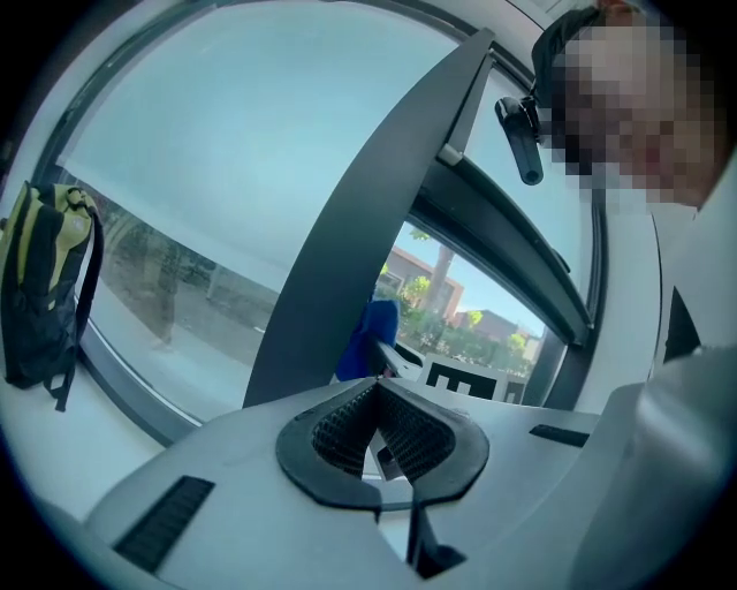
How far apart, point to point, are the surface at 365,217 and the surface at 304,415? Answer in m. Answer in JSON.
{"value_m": 0.173}
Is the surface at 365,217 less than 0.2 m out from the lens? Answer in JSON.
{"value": true}
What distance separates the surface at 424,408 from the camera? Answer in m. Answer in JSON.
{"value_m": 0.069}
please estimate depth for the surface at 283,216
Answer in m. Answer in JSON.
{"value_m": 0.229}
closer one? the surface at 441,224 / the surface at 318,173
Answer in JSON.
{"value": "surface at 318,173"}
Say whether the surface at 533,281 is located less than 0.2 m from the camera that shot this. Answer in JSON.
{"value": false}
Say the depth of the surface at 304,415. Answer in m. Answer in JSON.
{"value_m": 0.062}
